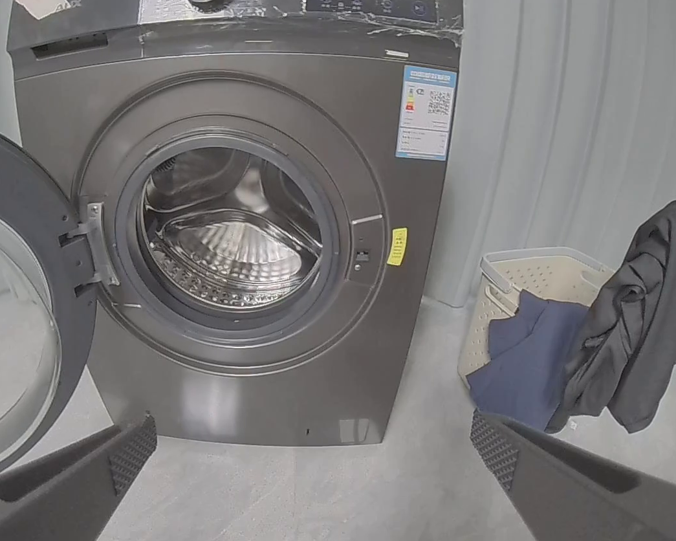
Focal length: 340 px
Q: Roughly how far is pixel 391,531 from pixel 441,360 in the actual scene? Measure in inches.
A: 20.6
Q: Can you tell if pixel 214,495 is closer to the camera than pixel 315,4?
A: Nope.
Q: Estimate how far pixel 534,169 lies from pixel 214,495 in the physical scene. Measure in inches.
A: 48.3
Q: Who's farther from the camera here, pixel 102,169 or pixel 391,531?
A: pixel 391,531
